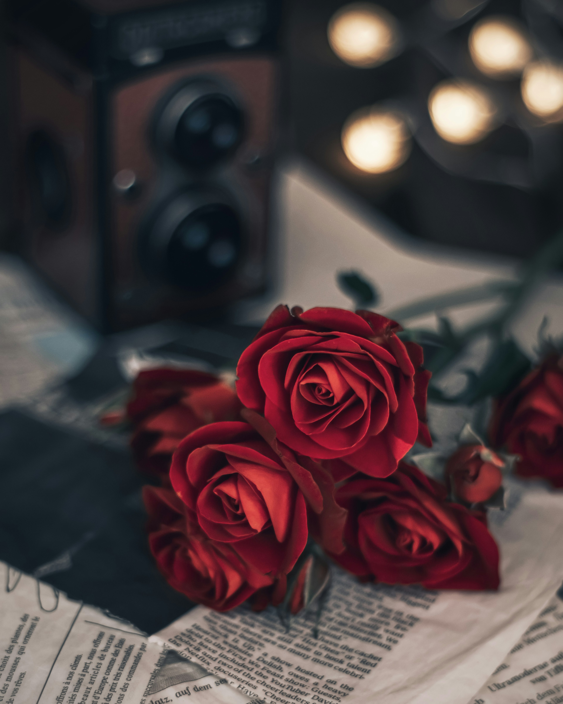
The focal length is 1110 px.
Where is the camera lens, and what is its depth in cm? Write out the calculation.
Pixel: (194, 241)
Edge pixels: (160, 277), (231, 203)
Size in pixels = √((231 − 160)² + (277 − 203)²) = 103 px
Real size ≈ 4.8 cm
Depth = focal length × real size ÷ size in pixels = 1110 × 4.8 ÷ 103 = 51.7 cm
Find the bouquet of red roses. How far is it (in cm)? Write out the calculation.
Pixel: (324, 464)
Edge pixels: (141, 467), (560, 450)
Size in pixels = √((560 − 141)² + (467 − 450)²) = 419 px
Real size ≈ 13.5 cm
Depth = focal length × real size ÷ size in pixels = 1110 × 13.5 ÷ 419 = 35.8 cm
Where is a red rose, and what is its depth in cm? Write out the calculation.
Pixel: (338, 387)
Edge pixels: (252, 342), (431, 441)
Size in pixels = √((431 − 252)² + (441 − 342)²) = 205 px
Real size ≈ 6.3 cm
Depth = focal length × real size ÷ size in pixels = 1110 × 6.3 ÷ 205 = 34.1 cm
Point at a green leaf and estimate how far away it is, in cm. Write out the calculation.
Pixel: (497, 374)
Edge pixels: (462, 403), (521, 352)
Size in pixels = √((521 − 462)² + (403 − 352)²) = 78 px
Real size ≈ 2.9 cm
Depth = focal length × real size ÷ size in pixels = 1110 × 2.9 ÷ 78 = 41.3 cm
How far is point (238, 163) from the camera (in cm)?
52.8
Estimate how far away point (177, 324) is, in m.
0.55
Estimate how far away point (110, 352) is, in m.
0.52
